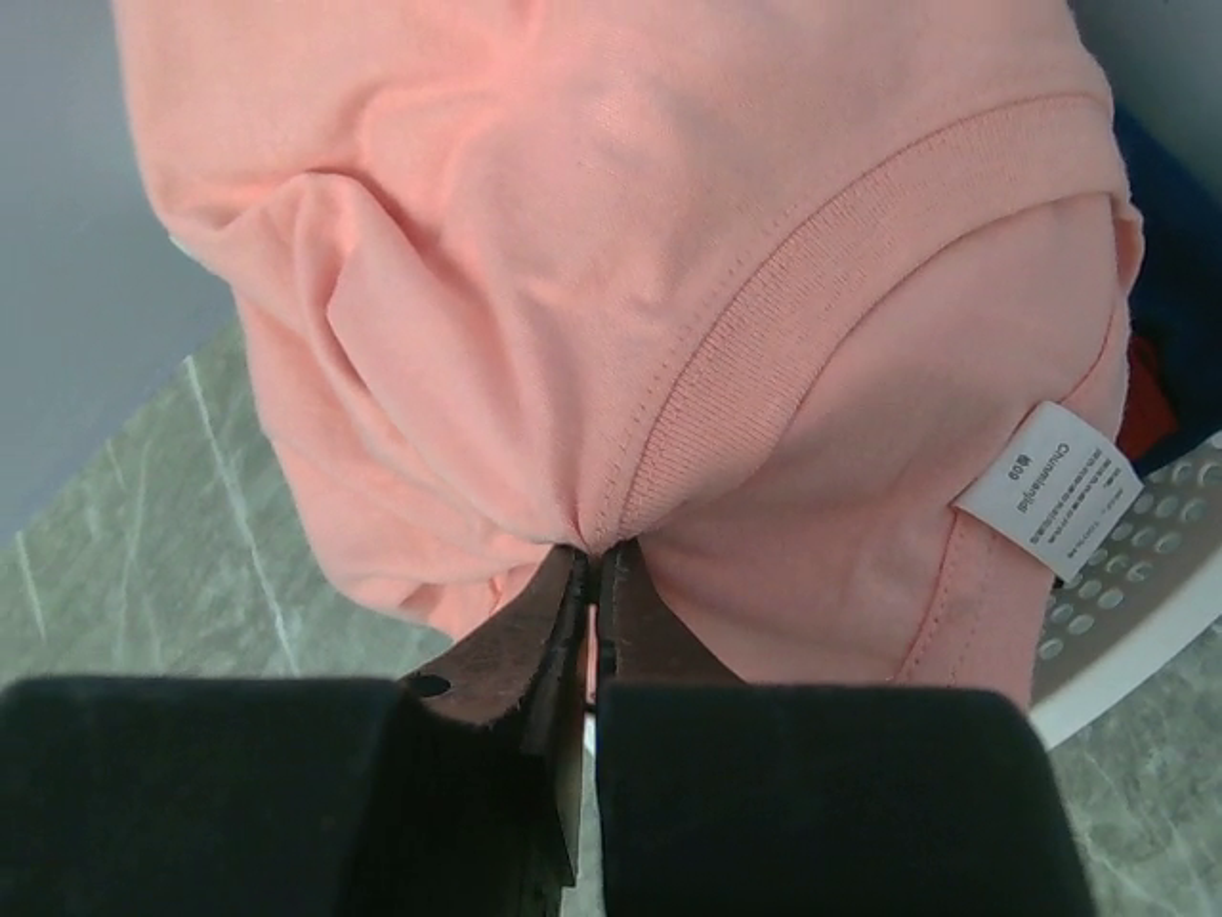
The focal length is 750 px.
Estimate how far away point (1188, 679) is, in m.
0.277
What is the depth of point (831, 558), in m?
0.139
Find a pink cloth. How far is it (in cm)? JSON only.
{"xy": [718, 281], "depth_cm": 12.0}
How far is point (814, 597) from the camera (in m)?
0.139
